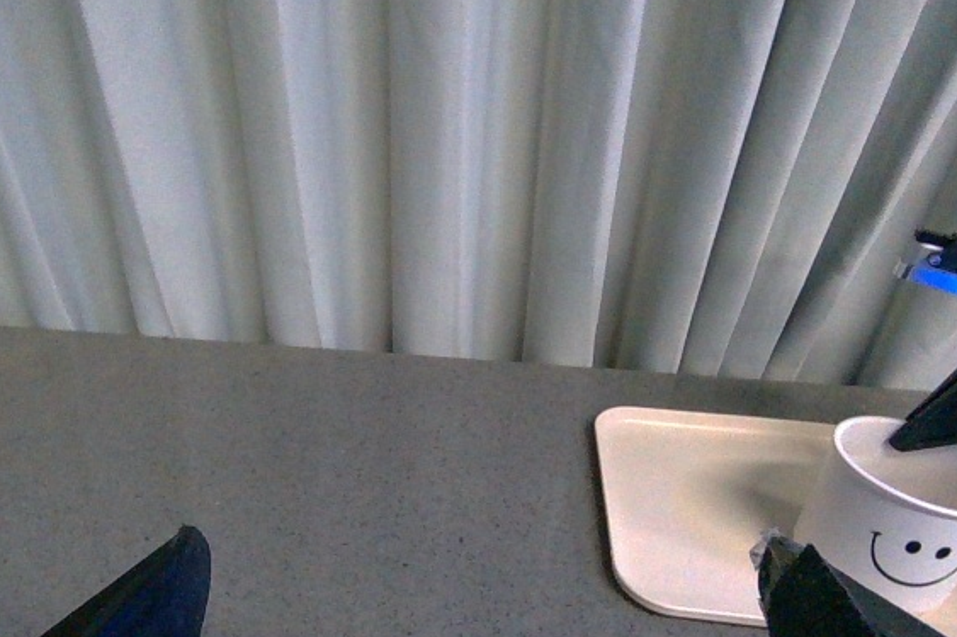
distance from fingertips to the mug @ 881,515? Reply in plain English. I'd put it at 35.1 cm.
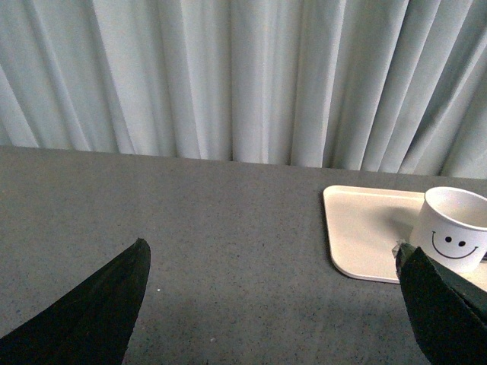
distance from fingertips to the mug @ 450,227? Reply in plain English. I'd put it at 34.8 cm.
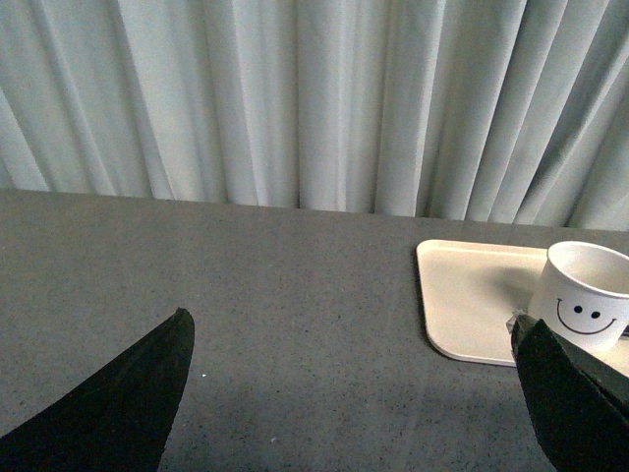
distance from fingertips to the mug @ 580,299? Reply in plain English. I'd put it at 35.0 cm.
